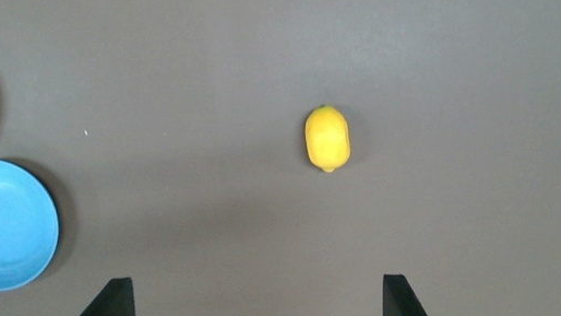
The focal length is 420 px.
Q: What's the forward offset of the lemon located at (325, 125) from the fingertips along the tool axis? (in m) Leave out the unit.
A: 0.404
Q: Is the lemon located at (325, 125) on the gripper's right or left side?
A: right
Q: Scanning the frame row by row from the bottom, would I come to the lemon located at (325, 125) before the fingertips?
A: no
